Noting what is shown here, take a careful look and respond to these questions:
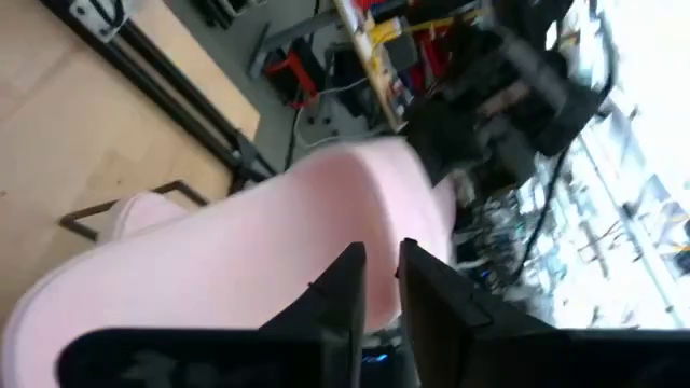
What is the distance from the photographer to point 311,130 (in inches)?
115.91

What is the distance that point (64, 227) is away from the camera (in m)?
0.382

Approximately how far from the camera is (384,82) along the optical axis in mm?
2428

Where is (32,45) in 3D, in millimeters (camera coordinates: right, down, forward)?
(-357, -171, 395)

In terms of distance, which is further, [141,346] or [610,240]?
[610,240]

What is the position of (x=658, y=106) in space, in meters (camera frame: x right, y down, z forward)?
(3.022, -0.871, 3.358)

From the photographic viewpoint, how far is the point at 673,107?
318.4 cm

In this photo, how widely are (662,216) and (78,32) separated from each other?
15.029 feet

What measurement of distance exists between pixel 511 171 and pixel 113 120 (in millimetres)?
488

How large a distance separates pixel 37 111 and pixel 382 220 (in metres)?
0.431

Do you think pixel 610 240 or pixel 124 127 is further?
pixel 610 240

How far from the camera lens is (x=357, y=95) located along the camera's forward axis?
2.818 metres

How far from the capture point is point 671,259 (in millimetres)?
3301

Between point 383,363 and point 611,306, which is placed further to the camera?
point 611,306

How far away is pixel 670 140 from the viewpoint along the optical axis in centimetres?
331.8

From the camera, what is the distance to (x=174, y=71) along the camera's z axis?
55.7 centimetres

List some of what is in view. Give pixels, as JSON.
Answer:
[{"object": "held slide", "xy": [322, 243]}]

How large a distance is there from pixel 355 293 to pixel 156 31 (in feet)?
2.121
